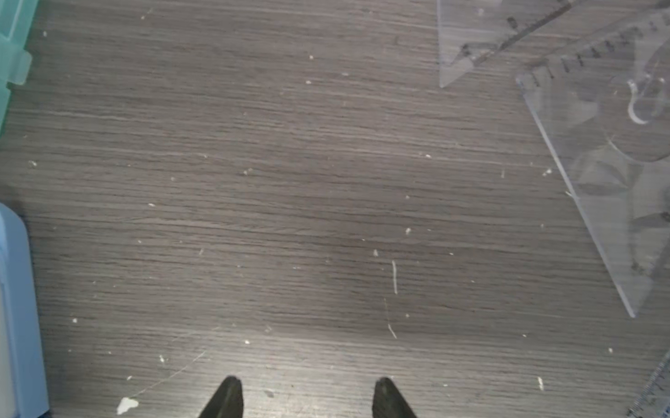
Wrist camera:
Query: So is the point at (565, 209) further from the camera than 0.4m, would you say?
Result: Nope
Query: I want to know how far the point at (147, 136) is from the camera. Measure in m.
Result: 0.169m from the camera.
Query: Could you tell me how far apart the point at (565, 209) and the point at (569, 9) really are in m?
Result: 0.111m
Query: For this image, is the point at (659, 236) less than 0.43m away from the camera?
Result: Yep
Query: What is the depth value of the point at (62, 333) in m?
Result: Its depth is about 0.154m.
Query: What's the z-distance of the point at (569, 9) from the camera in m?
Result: Its depth is about 0.191m.
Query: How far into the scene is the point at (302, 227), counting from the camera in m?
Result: 0.168m or so.
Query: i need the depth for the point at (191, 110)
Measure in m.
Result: Estimated at 0.172m.
